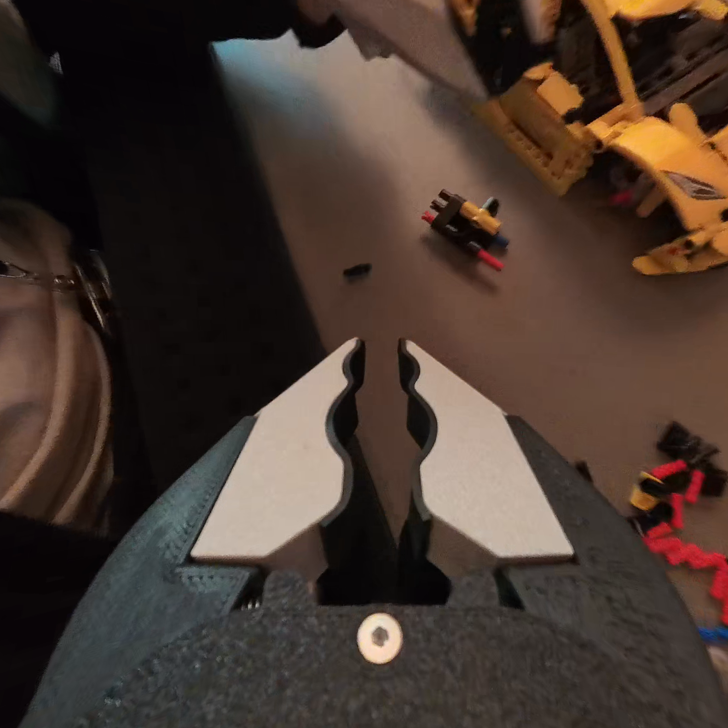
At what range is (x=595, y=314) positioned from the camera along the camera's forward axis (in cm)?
19.7

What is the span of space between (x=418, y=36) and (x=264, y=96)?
19.3 cm

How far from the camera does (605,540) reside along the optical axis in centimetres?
6.2

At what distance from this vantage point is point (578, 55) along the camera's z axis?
0.690 feet

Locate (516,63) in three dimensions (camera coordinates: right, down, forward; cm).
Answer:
(4.7, -9.0, 11.5)

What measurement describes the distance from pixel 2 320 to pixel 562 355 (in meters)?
0.302

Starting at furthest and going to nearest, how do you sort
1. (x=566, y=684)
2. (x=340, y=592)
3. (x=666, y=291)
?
1. (x=666, y=291)
2. (x=340, y=592)
3. (x=566, y=684)

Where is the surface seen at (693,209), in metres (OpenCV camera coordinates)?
(0.148, -0.068, 0.161)

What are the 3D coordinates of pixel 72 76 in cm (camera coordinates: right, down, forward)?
(-19.2, -18.9, 27.1)

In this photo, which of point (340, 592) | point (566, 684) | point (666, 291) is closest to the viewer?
point (566, 684)

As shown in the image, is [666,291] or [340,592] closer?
[340,592]

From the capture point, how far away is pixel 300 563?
0.216ft

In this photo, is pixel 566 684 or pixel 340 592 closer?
pixel 566 684

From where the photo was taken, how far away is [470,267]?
0.214 meters

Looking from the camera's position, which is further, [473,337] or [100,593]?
[473,337]

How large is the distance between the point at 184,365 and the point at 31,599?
109mm

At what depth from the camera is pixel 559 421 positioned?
0.601 feet

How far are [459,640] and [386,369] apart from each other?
15.9 centimetres

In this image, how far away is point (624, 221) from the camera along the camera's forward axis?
0.211 meters

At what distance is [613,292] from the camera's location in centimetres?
20.0

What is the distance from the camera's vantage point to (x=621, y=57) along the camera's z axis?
17.2 cm

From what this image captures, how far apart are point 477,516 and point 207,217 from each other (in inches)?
8.57

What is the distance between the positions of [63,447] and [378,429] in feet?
0.569
